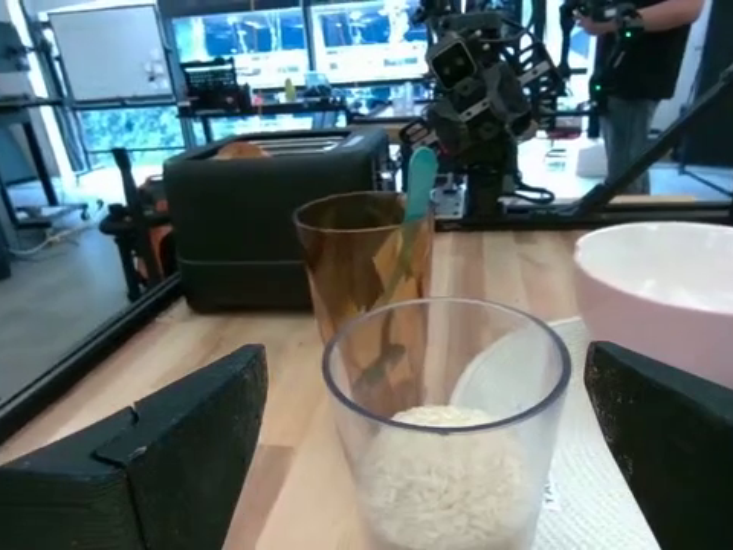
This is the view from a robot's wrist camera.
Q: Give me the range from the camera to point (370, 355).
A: around 7.9 in
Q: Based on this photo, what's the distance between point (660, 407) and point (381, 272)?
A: around 8.8 in
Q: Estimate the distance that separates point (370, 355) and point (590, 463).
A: around 8.0 in
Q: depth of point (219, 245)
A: around 20.7 in
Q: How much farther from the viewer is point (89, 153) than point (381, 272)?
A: around 188.3 in
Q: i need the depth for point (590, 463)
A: around 12.3 in
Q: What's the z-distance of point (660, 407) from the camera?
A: around 3.1 in
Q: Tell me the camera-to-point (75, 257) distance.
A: around 147.4 in
